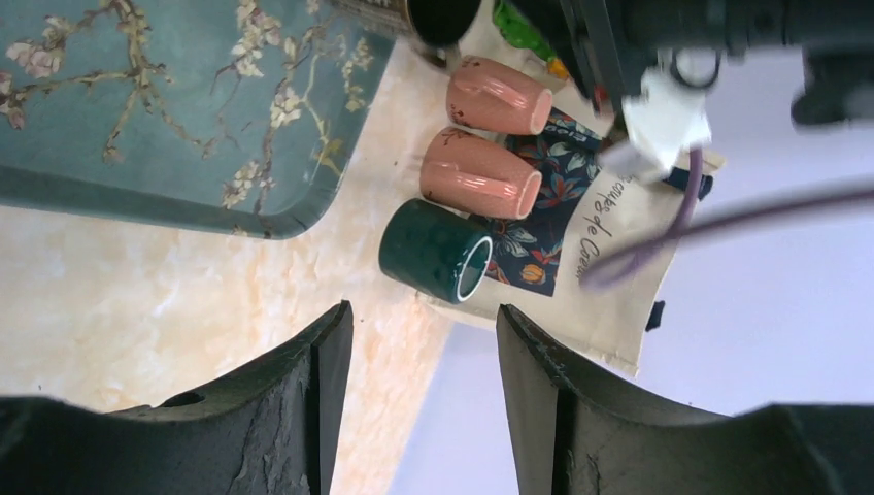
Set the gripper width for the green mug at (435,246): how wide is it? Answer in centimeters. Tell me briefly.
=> 11.2 centimetres or so.
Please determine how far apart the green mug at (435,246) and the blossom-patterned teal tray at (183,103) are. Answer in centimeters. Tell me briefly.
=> 24.3 centimetres or so.
